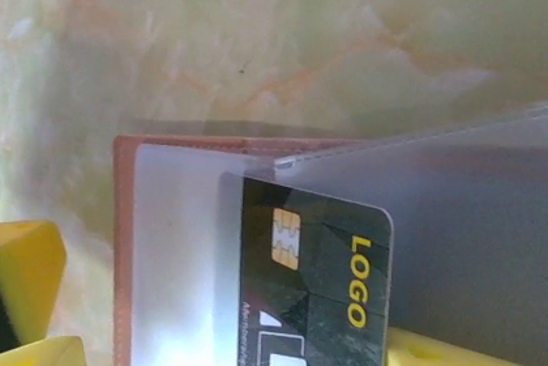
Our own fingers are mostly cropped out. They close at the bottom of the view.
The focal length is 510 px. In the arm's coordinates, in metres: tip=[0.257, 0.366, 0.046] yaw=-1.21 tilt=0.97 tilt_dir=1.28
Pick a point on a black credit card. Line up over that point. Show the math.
Black credit card: pixel (315, 250)
Spot straight below the gripper: (267, 342)
Error right in the picture ≈ 0.015 m
Error up in the picture ≈ 0.019 m
Picture right, in the arm's axes = (cos(yaw), sin(yaw)) = (cos(-1.21), sin(-1.21)) = (0.353, -0.936)
Picture up, in the arm's axes = (-sin(yaw), cos(yaw)) = (0.936, 0.353)
Move = error right * picture right + error up * picture up = 0.015 * (0.353, -0.936) + 0.019 * (0.936, 0.353) = (0.023, -0.007) m
New position = tip + move = (0.257, 0.366) + (0.023, -0.007) = (0.280, 0.359) m
Distance to move = sqrt(0.023^2 + (-0.007)^2) = 0.024 m
Lined up already (within 0.02 m)? 0.024 >= 0.02, so no
